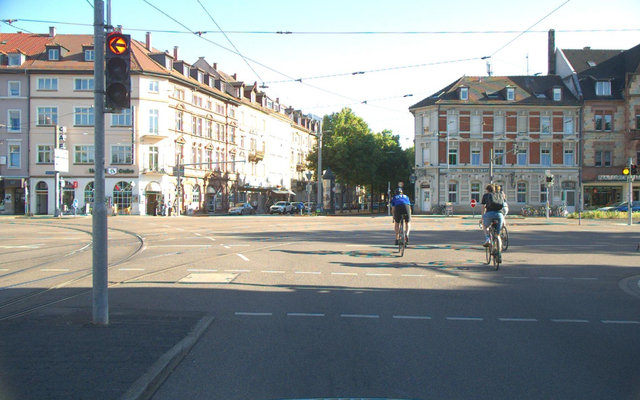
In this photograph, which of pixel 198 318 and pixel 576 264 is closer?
pixel 198 318

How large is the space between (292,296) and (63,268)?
18.0 ft

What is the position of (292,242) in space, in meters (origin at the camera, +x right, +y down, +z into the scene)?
(-0.88, 1.30, 17.60)

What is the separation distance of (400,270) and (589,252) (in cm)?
716

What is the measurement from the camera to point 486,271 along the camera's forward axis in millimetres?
11336

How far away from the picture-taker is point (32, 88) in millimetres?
57192

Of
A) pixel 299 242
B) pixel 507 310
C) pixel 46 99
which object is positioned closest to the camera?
pixel 507 310

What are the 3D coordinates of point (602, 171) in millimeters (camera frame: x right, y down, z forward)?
(30298, -2958, 57941)

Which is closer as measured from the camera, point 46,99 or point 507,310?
point 507,310

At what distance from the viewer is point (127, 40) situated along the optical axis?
6.14 meters

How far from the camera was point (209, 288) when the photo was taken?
27.9ft

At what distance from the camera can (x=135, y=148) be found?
5661 cm

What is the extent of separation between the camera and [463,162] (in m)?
57.7

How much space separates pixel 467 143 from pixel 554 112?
9908mm

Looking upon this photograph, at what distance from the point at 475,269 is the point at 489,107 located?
4961 centimetres

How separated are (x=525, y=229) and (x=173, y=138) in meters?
44.5

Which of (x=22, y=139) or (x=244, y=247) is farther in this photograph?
(x=22, y=139)

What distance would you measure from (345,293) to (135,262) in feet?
18.7

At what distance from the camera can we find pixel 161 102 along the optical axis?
2299 inches

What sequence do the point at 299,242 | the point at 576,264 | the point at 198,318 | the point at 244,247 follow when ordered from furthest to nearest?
the point at 299,242 → the point at 244,247 → the point at 576,264 → the point at 198,318

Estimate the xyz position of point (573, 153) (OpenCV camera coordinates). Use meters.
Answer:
(27.25, -4.72, 58.08)

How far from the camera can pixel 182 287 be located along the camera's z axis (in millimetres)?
8546

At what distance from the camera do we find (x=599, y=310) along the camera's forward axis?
25.4ft
